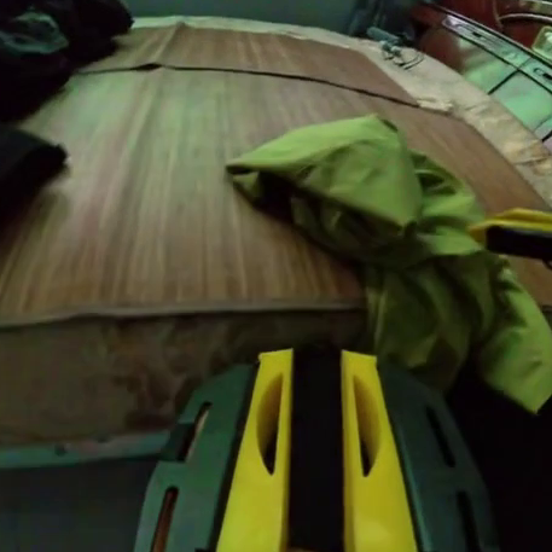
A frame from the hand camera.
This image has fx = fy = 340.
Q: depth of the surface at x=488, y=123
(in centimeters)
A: 119.8 cm.
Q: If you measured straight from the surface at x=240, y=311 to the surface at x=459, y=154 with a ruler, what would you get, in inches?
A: 35.1 in.
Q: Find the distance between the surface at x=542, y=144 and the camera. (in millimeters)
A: 1056 mm.
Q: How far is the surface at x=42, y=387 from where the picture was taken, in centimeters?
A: 34.8 cm.
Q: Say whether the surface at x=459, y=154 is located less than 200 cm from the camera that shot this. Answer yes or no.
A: Yes.
